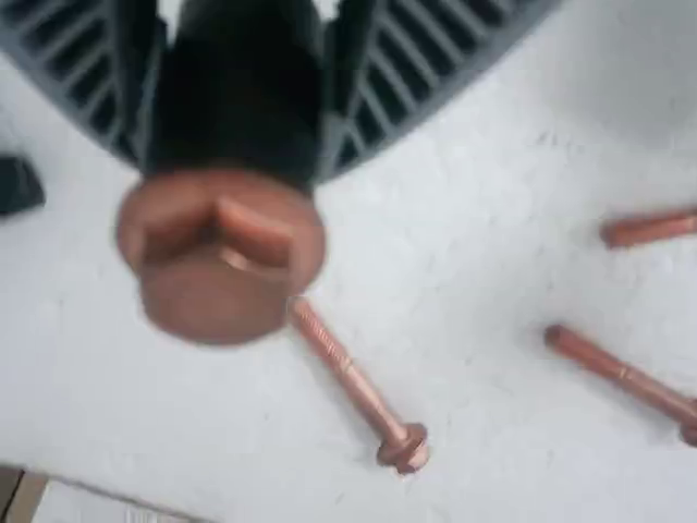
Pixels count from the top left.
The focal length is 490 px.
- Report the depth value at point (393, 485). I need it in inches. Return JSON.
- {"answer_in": 10.5}
